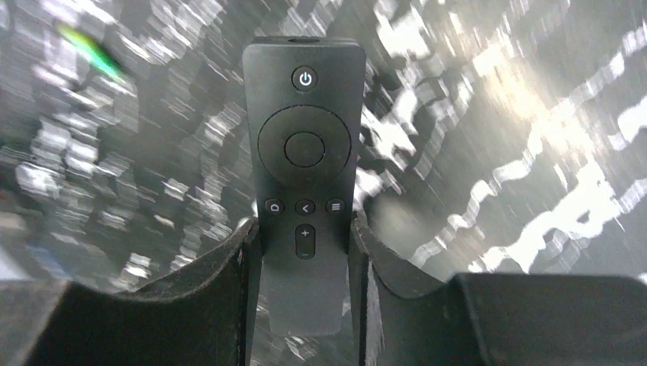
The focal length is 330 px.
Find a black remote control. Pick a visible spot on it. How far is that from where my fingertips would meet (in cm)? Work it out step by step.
Where the fingertips would meet: pixel (306, 225), depth ≈ 14.9 cm
Black remote control: pixel (302, 72), depth ≈ 10.2 cm
Forward = object depth - fingertip depth = 10.2 - 14.9 = -4.7 cm
Right of the fingertips ≈ 0.1 cm
Down from the fingertips ≈ -5.3 cm
Total distance = √(forward² + right² + down²) = √((-4.7)² + 0.1² + (-5.3)²) = 7.1 cm
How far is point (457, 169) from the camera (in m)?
0.185
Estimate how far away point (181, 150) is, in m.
0.252
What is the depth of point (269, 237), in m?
0.139
